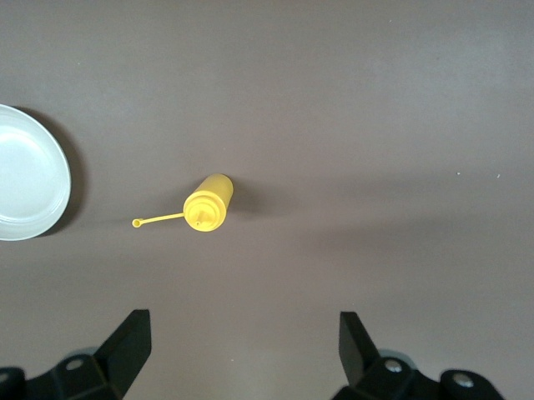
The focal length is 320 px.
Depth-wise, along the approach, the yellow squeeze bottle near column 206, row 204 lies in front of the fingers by 19.1 cm.
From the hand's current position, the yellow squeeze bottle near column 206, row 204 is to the left.
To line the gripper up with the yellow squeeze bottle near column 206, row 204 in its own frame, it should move 5.5 cm to the left and 3.4 cm up.
